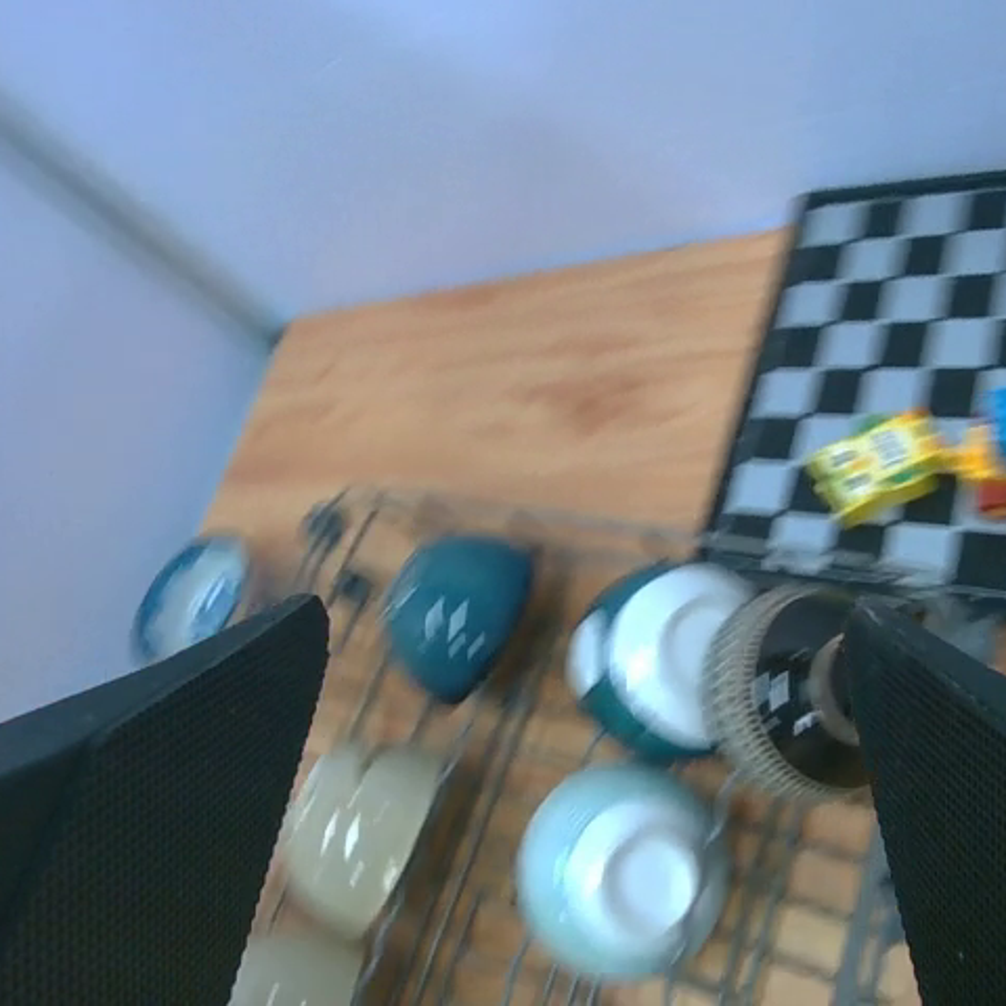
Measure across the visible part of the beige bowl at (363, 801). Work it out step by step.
Real size ~ 10.3 cm
Edges: (312, 912), (390, 747)
Size in the image = sqrt((390 - 312)**2 + (912 - 747)**2) = 183 px
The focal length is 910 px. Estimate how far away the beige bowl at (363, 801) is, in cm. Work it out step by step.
Distance = focal length * real size / size in the image = 910 * 10.3 / 183 = 51.2 cm
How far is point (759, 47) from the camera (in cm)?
57.2
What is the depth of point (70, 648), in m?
0.835
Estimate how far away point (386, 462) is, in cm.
80.5
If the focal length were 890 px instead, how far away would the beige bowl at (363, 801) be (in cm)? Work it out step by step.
Distance = focal length * real size / size in the image = 890 * 10.3 / 183 = 50.1 cm
